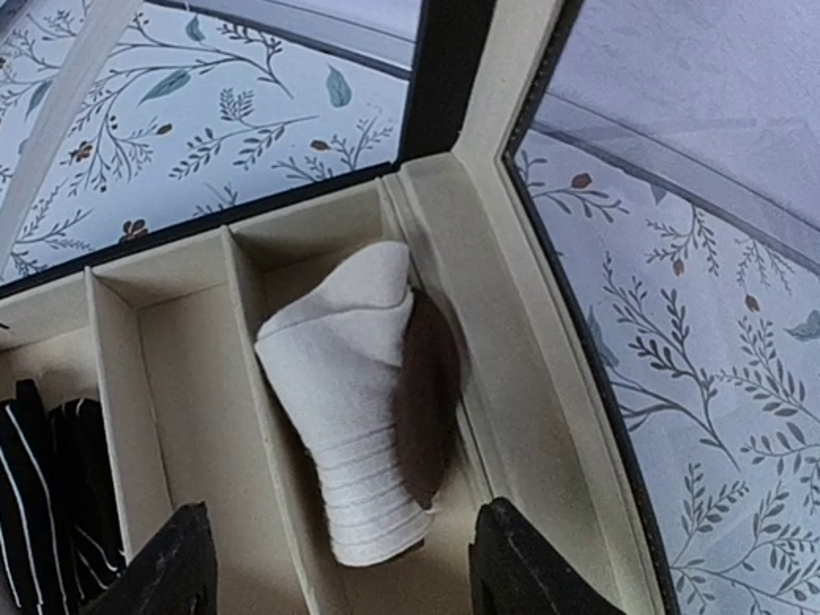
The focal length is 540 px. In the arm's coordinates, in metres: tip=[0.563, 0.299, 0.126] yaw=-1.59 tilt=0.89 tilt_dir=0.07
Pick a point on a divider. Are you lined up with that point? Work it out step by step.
Divider: at (142, 503)
Going straight down, the gripper lands at: (367, 512)
Error right in the image ≈ -0.078 m
Error up in the image ≈ 0.001 m
Image right, in the arm's axes = (cos(yaw), sin(yaw)) = (cos(-1.59), sin(-1.59)) = (-0.019, -1.000)
Image up, in the arm's axes = (-sin(yaw), cos(yaw)) = (1.000, -0.019)
Move = error right · image right + error up · image up = -0.078 · (-0.019, -1.000) + 0.001 · (1.000, -0.019) = (0.002, 0.078) m
New position = tip + move = (0.563, 0.299) + (0.002, 0.078) = (0.565, 0.377) m
Distance to move = √(0.002² + 0.078²) = 0.078 m
Lined up (within 0.02 m)? 0.078 ≥ 0.02, so no
